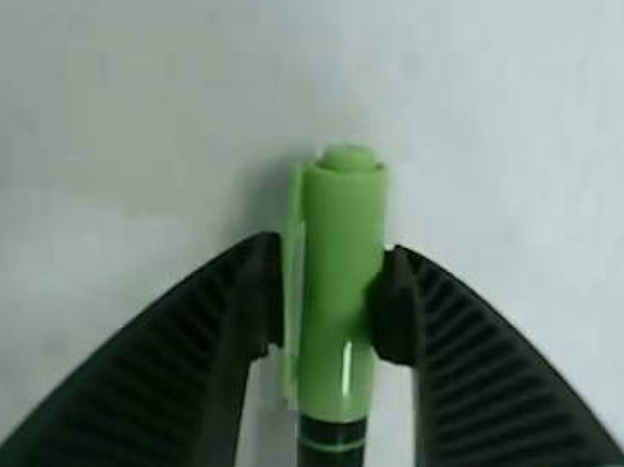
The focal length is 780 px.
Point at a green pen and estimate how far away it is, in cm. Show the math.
Pixel: (336, 197)
Edge pixels: (283, 358), (375, 363)
Size in pixels = sqrt((375 - 283)**2 + (363 - 358)**2) = 92 px
True size ~ 1.6 cm
Distance = focal length * true size / size in pixels = 780 * 1.6 / 92 = 13.6 cm
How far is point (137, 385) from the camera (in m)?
0.099
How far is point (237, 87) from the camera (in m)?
0.143
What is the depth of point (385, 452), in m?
0.164
